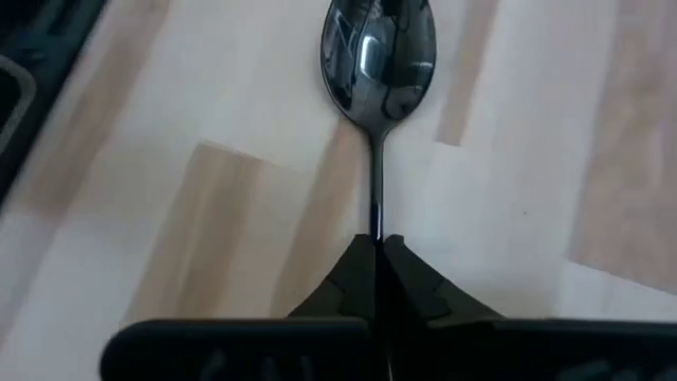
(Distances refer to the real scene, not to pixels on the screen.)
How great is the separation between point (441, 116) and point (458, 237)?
43 mm

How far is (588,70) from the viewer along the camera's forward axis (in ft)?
0.417

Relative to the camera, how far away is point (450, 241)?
0.379 ft

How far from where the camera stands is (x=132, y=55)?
125mm

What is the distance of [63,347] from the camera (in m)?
0.109

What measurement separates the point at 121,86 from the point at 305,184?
77mm

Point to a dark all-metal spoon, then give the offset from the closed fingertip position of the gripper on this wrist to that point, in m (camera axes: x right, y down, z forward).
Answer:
(379, 53), offset (0.003, -0.064, 0.004)

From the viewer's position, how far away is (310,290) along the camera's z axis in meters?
0.111

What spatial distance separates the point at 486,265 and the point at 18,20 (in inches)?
7.43

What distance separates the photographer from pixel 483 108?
0.124 m

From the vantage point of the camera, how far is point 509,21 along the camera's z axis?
13.0 cm

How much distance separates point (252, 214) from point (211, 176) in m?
0.020

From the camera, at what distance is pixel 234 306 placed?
111mm

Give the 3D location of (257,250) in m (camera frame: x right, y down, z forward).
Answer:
(-0.027, 0.020, 0.114)

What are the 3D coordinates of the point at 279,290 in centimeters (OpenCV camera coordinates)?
(-1.9, 3.2, 11.2)
